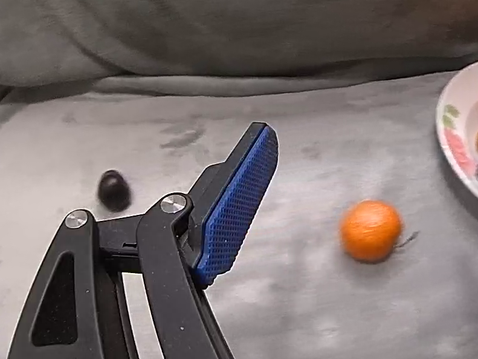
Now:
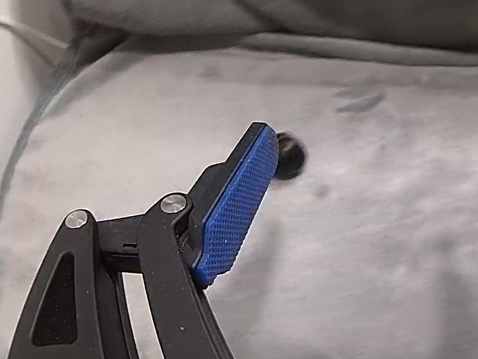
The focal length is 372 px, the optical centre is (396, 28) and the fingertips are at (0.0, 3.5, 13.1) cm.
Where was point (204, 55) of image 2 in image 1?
[66, 101]
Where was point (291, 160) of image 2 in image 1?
[116, 195]
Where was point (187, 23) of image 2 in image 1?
[47, 74]
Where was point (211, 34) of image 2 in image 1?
[71, 81]
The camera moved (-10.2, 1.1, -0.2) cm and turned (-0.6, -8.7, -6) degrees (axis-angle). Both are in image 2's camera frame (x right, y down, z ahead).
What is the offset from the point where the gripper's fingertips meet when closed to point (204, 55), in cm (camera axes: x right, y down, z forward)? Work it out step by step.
Same point in image 1: (66, 101)
Lens distortion: too large to triangulate
Estimated depth: about 26.2 cm
Right of the camera: about -15.0 cm
Down from the camera: about 2.1 cm
Offset = (right, down, depth) - fingertips = (-15.0, 2.1, 26.2) - (0.0, 3.5, 13.1) = (-15.0, -1.4, 13.1) cm
Between the fingers? no
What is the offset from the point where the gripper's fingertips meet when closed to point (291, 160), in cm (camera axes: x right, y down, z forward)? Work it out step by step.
Same point in image 1: (116, 195)
Lens distortion: too large to triangulate
Estimated depth: about 19.7 cm
Right of the camera: about -6.0 cm
Down from the camera: about 7.5 cm
Offset = (right, down, depth) - fingertips = (-6.0, 7.5, 19.7) - (0.0, 3.5, 13.1) = (-6.0, 4.0, 6.6) cm
Between the fingers? no
